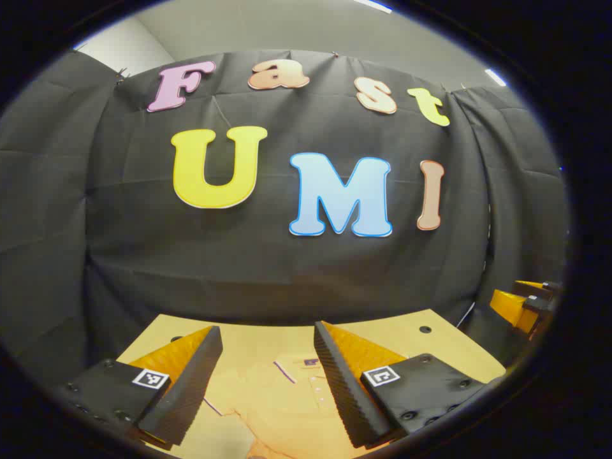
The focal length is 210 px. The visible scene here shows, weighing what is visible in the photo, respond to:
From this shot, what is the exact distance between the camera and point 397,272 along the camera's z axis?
0.769 meters

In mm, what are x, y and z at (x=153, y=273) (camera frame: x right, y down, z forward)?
(-593, 202, 622)

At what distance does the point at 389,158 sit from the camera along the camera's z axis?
2.536 ft

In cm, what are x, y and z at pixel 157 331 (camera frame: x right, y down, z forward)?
(-50.2, 42.0, 49.2)

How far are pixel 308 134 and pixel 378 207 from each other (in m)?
0.432

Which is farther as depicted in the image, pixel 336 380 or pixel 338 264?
pixel 338 264

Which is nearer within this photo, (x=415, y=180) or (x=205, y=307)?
(x=205, y=307)

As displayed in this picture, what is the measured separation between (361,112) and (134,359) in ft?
4.530

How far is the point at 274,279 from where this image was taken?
701 mm

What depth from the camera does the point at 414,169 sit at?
2.573 ft

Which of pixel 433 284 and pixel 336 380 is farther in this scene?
pixel 433 284

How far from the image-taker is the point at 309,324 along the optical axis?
2.377ft

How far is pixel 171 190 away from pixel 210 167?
187 mm

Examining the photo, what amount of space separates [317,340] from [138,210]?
2.827 feet

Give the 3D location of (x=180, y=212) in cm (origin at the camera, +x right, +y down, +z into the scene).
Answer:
(-46.7, -7.6, 65.6)

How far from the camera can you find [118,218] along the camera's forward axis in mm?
598

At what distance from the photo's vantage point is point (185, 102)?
2.298 ft

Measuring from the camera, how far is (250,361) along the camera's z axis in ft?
1.517

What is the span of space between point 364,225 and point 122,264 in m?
1.013

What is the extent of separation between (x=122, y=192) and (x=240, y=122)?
2.102ft

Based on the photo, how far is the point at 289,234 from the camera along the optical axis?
2.358ft
